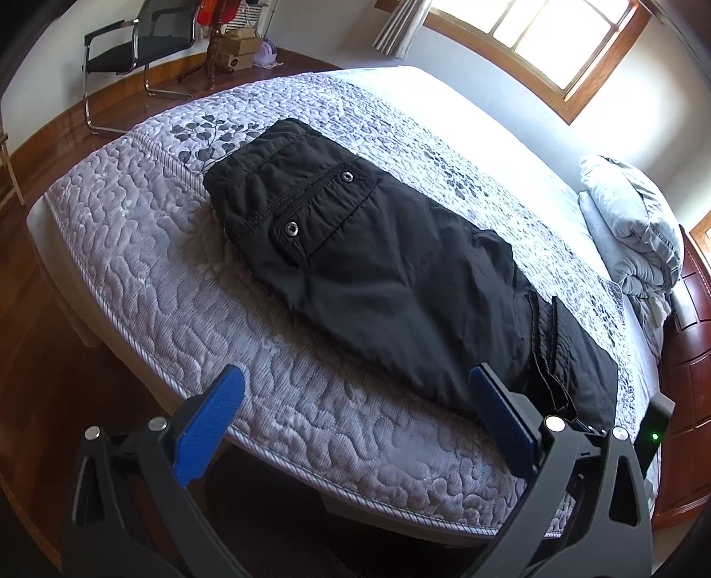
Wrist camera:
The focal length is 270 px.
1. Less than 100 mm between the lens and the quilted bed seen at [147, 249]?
No.
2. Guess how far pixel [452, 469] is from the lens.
199 mm.
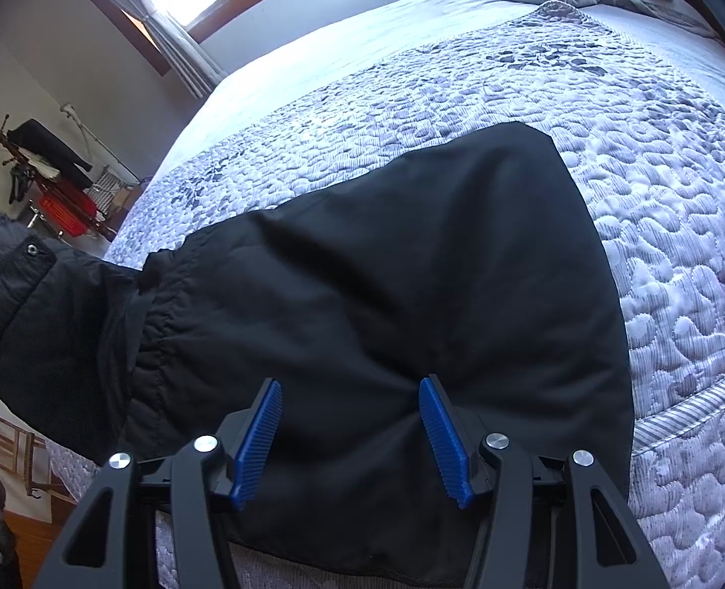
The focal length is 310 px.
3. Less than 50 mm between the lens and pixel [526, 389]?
No.
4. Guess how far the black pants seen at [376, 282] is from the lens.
138 mm.
